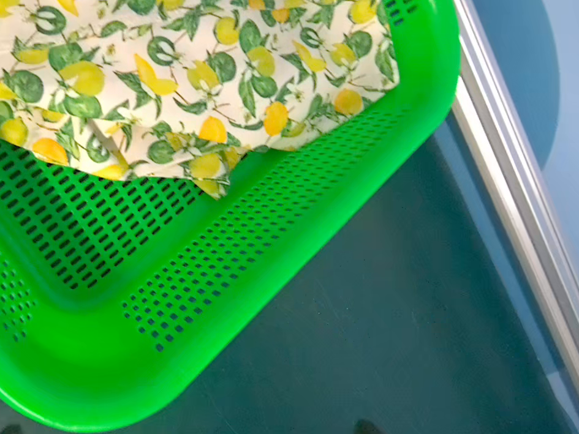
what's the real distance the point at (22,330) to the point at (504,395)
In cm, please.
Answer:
54.1
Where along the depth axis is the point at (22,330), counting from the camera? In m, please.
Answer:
0.184
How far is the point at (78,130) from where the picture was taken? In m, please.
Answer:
0.230
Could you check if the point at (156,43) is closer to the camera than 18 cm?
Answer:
Nope
